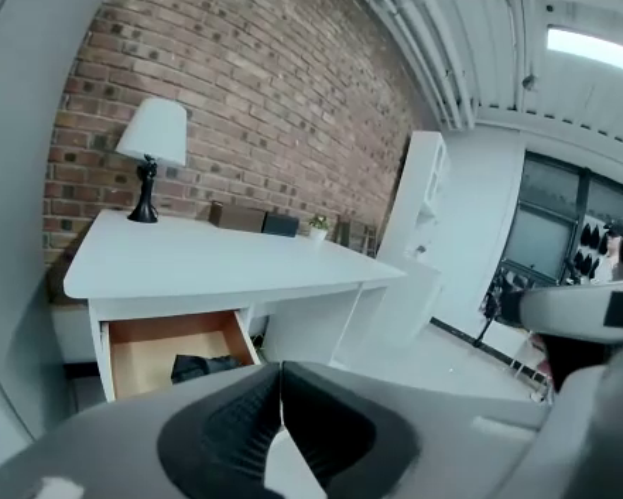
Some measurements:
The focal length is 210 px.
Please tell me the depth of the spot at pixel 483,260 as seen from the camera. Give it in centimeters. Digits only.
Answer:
241.5
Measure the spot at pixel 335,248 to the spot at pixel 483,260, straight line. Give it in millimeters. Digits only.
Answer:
2441
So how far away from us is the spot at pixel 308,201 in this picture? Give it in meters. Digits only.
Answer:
1.265
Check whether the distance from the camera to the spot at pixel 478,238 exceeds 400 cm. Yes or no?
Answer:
No.
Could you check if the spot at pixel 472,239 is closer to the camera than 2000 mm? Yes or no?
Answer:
No.
